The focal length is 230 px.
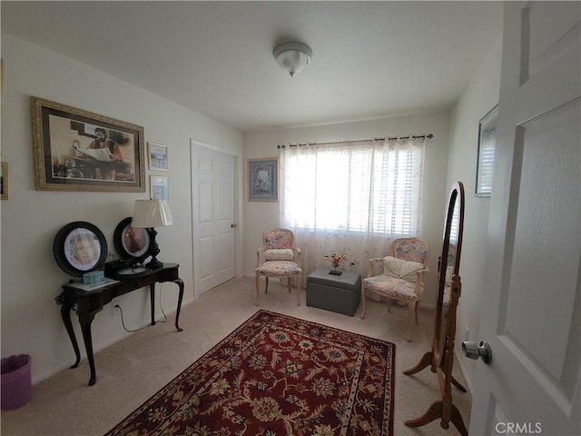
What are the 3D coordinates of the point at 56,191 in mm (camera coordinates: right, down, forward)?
(-1819, -208, 1822)

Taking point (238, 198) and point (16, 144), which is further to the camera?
point (238, 198)

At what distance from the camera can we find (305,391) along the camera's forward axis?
5.62ft

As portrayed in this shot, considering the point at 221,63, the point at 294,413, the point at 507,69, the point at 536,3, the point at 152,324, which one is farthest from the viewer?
the point at 152,324

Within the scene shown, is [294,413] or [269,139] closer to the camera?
[294,413]

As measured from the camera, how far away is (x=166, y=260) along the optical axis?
2729 millimetres

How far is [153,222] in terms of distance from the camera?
216 cm

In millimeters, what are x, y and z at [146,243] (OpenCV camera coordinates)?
(-1482, 266, 2412)

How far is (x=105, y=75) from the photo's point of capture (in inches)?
81.4

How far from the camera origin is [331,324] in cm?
261

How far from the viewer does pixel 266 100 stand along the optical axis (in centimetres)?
260

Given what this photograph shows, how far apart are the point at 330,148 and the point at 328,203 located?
0.78 meters

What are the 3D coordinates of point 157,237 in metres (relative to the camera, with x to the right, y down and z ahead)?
(-1.49, 0.22, 2.62)

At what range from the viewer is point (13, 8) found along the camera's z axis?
52.3 inches

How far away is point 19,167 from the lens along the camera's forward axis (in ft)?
5.38

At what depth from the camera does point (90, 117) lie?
1.99 metres

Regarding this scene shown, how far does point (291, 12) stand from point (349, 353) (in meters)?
2.58

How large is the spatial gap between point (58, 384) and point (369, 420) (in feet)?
7.30

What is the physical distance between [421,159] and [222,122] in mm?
2749

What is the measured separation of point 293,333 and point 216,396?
954mm

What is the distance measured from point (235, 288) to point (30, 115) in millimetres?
2830

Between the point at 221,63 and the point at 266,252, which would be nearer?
the point at 221,63

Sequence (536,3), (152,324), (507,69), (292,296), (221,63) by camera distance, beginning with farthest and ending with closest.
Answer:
(292,296)
(152,324)
(221,63)
(507,69)
(536,3)
